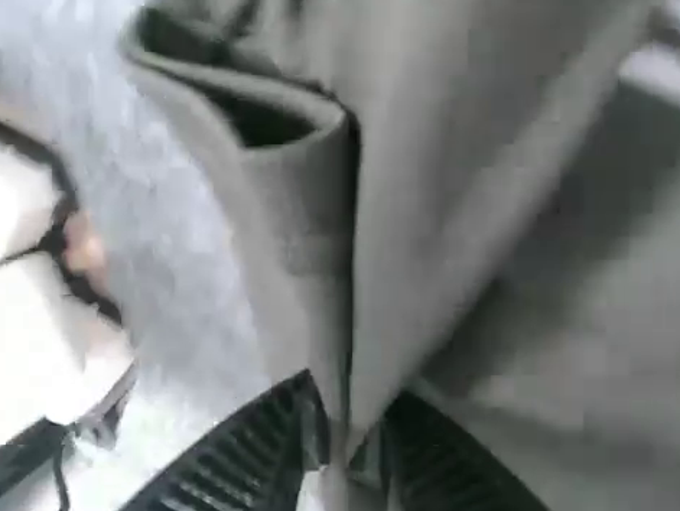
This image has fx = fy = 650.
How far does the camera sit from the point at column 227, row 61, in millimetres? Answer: 137mm.
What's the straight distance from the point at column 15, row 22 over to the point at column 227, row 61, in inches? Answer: 3.0in.
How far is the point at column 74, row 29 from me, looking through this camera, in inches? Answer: 6.6in.
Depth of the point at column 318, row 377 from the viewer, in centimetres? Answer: 13.6cm.
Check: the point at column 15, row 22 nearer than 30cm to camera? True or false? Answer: True.
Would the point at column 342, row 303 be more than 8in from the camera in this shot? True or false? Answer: False.
